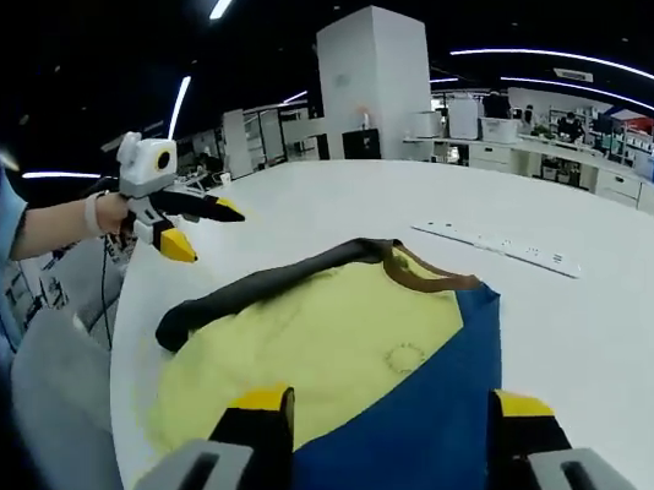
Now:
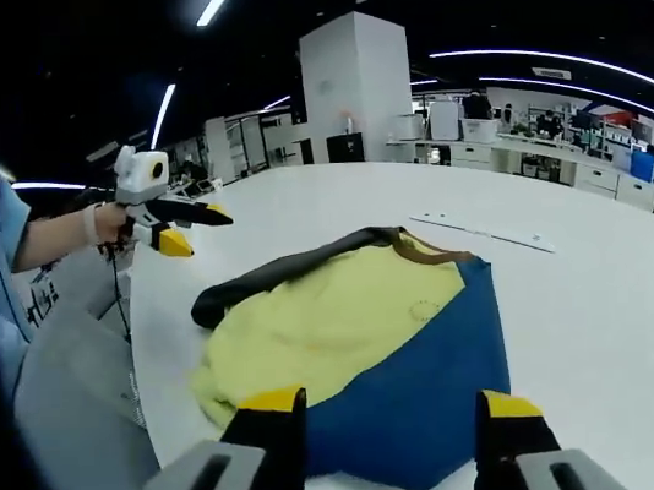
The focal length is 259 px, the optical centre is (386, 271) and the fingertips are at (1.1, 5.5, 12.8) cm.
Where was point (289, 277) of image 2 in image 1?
[261, 297]
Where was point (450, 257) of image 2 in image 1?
[449, 284]
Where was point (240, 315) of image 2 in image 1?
[201, 342]
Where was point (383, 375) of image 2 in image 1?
[354, 439]
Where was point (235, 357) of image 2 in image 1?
[187, 393]
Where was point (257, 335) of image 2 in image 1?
[216, 367]
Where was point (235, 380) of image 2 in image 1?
[181, 422]
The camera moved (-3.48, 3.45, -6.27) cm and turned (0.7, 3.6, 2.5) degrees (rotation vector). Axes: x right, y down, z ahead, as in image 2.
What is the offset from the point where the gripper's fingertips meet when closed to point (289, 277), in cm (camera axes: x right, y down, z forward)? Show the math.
Same point in image 1: (261, 297)
Lens distortion: too large to triangulate
Depth ≈ 34.7 cm
Right of the camera ≈ -13.7 cm
Down from the camera ≈ 0.9 cm
From the fingertips = (right, down, depth) - fingertips = (-13.7, 0.9, 34.7) - (1.1, 5.5, 12.8) = (-14.8, -4.6, 21.9) cm
If I closed now, would that point be between the fingertips? no
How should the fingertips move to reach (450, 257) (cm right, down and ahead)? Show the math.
Same point in image 1: (449, 284)
Lens distortion: small
Without the rotation = (449, 284) rotated by (-0.7, -3.6, -2.5) degrees = (433, 285)
Shift in y = 285 - 257 = 28 px
Pixels from centre = 285 - 271 = 14 px
Depth = (focal length * move down - pixels from centre * move ahead) / shift = (259 * 3.45 - 14 * (-6.27)) / 28 = (893.55 - (-87.78)) / 28 = 981.33 / 28 = 35.0 cm
Right of the camera = (x - centre x) * depth / focal length = (450 - 386) * 35.0 / 259 = 8.6 cm
Down from the camera = (y - centre y) * depth / focal length = (257 - 271) * 35.0 / 259 = -1.9 cm
From the fingertips = (right, down, depth) - fingertips = (8.6, -1.9, 35.0) - (1.1, 5.5, 12.8) = (7.5, -7.4, 22.2) cm
If I closed now, would that point be between the fingertips? no
